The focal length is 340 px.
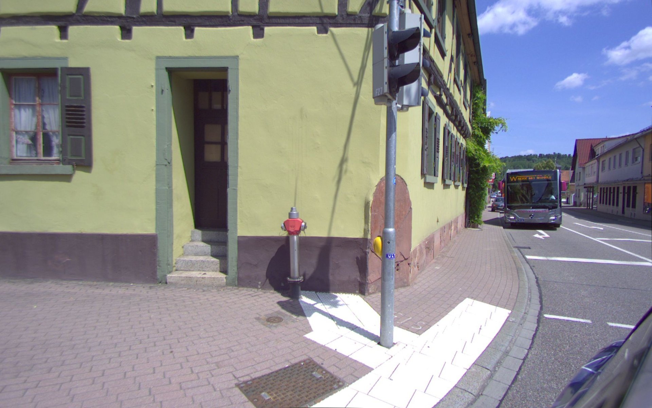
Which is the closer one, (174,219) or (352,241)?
(352,241)

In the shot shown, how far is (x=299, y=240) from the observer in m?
4.71

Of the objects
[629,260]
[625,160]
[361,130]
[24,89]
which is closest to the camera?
[361,130]

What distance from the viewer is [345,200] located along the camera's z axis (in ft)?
16.1

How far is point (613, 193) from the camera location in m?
38.1

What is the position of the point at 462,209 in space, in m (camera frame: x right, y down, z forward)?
(5.76, 0.37, 13.85)

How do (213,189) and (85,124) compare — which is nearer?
(85,124)

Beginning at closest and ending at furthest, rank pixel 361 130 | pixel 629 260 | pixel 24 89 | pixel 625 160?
pixel 361 130
pixel 24 89
pixel 629 260
pixel 625 160

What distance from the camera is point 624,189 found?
109ft

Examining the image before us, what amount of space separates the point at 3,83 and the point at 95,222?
249cm

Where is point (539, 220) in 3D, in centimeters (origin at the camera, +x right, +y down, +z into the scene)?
(1093, 99, 1690)

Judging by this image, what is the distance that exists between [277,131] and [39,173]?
3670 mm

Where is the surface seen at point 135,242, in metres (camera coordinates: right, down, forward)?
(-2.76, 0.61, 5.00)

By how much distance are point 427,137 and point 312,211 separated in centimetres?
278

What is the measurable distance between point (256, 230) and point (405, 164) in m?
2.44

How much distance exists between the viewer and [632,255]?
901 cm

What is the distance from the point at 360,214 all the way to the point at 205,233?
2.75 m

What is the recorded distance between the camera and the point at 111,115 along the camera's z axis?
16.4 ft

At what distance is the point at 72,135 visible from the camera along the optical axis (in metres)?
5.01

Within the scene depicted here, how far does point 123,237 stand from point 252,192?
2037 millimetres

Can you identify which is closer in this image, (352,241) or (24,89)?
(352,241)

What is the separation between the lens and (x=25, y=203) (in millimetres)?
5107

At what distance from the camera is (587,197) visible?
186ft
